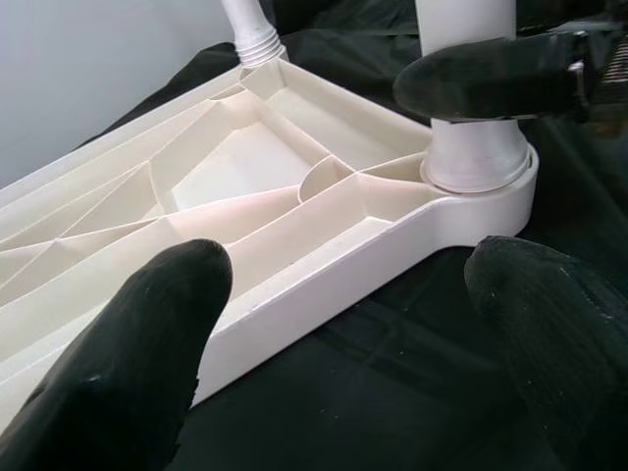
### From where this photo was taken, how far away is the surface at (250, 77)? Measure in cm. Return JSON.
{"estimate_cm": 28.5}

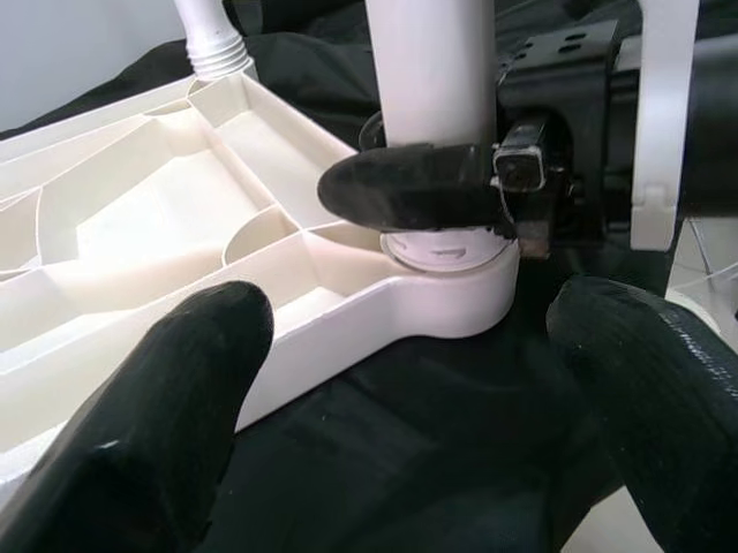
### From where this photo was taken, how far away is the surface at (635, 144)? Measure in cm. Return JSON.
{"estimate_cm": 8.8}

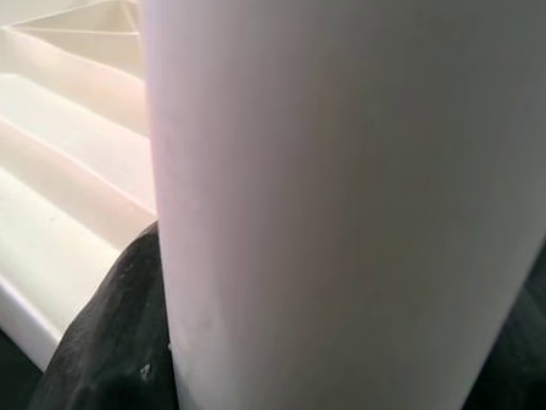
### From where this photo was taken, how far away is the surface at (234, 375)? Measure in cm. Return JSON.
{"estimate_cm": 5.7}

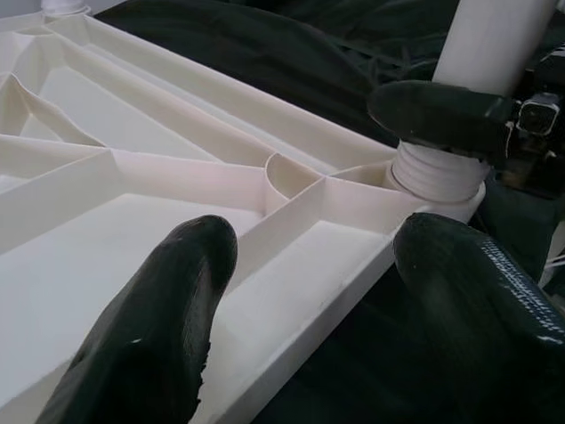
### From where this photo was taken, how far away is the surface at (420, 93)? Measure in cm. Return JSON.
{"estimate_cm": 15.7}

